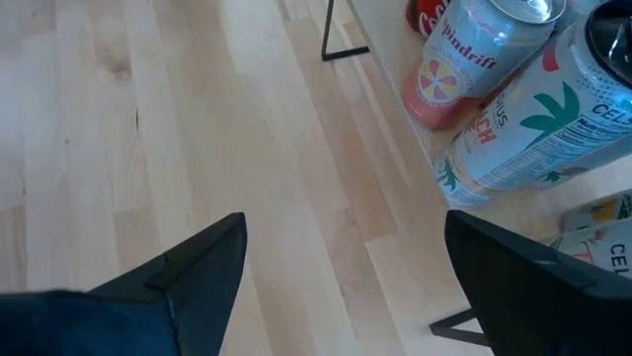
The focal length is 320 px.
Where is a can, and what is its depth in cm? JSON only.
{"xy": [558, 115], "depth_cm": 15.3}
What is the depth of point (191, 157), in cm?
41.9
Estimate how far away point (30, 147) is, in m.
0.41
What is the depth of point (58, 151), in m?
0.41
